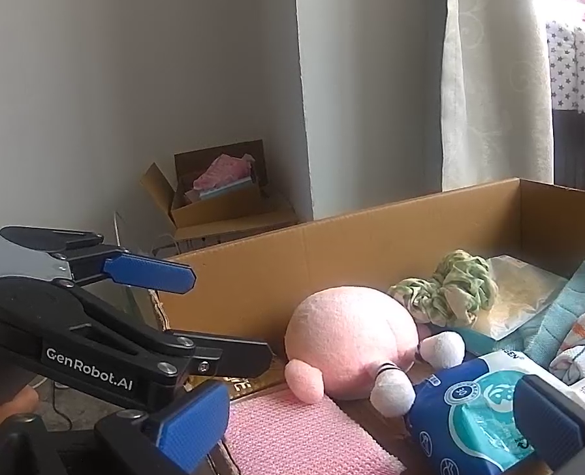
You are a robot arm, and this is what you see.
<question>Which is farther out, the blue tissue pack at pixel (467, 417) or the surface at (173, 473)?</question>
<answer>the blue tissue pack at pixel (467, 417)</answer>
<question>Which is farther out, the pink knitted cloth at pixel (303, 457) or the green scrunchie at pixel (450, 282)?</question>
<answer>the green scrunchie</answer>
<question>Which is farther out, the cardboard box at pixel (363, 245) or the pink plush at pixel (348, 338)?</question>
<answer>the cardboard box</answer>
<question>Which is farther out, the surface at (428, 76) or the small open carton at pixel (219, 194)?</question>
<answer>the small open carton at pixel (219, 194)</answer>
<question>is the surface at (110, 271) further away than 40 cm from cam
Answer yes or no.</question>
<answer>no</answer>
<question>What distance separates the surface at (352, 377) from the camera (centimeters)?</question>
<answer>34 cm</answer>
